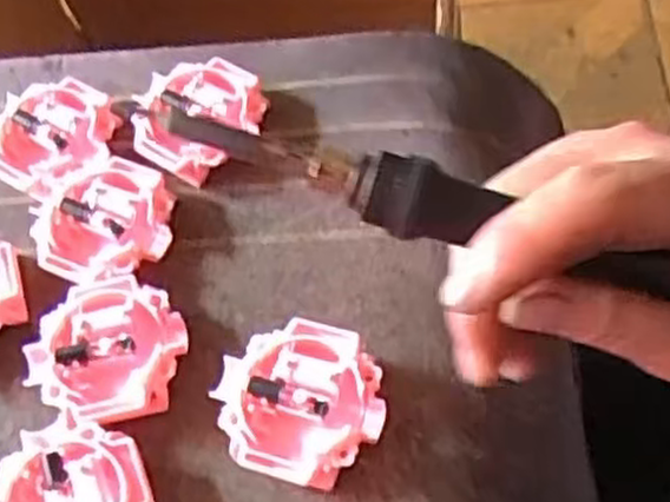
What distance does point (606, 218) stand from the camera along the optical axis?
8.73 inches

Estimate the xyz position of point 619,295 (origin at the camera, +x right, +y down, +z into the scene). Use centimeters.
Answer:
(7.6, 1.2, 24.4)

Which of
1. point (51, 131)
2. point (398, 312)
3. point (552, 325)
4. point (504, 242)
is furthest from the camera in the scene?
point (51, 131)

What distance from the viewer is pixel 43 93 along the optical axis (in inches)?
14.72

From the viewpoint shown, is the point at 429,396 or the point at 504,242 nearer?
the point at 504,242

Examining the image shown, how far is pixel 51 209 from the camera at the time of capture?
1.130 feet

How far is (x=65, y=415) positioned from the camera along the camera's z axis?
0.991 ft

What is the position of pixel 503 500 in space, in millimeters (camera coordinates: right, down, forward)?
(54, 80, 292)

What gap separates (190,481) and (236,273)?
78 mm

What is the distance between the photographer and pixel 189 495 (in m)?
0.296

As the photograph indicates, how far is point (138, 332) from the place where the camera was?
1.029 ft

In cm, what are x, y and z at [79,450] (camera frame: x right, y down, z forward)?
(-8.3, 6.5, 29.1)

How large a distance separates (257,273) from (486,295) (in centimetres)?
12.9

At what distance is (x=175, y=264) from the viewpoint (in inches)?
13.31

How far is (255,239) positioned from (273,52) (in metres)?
0.096

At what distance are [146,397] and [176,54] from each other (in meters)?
0.165

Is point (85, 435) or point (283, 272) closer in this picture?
point (85, 435)

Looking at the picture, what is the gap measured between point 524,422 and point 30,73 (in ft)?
0.860

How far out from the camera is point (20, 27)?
905mm

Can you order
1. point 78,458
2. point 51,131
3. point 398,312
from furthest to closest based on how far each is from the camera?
point 51,131 > point 398,312 > point 78,458

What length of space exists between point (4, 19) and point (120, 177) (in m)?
0.627

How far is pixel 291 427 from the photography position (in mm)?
293

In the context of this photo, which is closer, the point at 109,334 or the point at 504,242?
the point at 504,242
